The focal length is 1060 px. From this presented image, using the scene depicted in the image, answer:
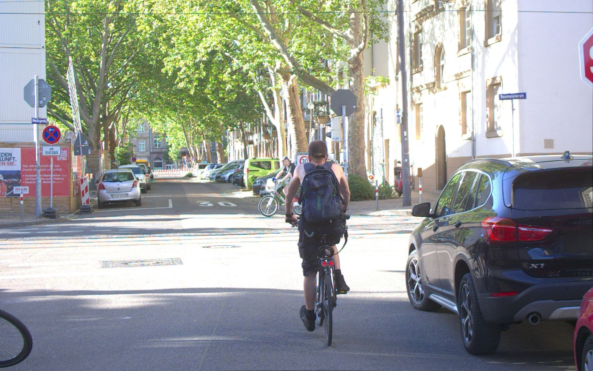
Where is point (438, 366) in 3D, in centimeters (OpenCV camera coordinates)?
(115, 146, 846)

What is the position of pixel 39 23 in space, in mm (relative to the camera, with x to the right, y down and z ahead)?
(-9552, -5875, 39654)

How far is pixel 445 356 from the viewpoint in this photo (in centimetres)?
891

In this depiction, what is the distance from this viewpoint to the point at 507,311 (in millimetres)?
8197

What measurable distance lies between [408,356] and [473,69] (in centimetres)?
3185

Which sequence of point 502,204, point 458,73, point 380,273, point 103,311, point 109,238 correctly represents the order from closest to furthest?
1. point 502,204
2. point 103,311
3. point 380,273
4. point 109,238
5. point 458,73

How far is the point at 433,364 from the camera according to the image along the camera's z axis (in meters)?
8.46

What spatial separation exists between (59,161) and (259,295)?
26.4m

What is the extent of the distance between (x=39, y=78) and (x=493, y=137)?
16911 mm

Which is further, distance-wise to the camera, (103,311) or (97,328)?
(103,311)

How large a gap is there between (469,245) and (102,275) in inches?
324

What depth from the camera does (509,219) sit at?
830 centimetres

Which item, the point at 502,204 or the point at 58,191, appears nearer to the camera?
the point at 502,204

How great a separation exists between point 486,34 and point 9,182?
58.4ft

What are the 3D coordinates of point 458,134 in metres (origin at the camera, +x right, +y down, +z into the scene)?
(6.51, -1.86, 41.94)

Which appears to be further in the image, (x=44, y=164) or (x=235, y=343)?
(x=44, y=164)

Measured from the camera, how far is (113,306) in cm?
1236

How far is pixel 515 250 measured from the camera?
8180 mm

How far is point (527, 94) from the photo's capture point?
106ft

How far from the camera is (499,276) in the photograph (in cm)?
814

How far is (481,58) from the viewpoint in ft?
128

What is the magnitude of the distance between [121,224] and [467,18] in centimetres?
1722

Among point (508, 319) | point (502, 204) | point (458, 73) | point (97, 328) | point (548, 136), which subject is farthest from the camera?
point (458, 73)
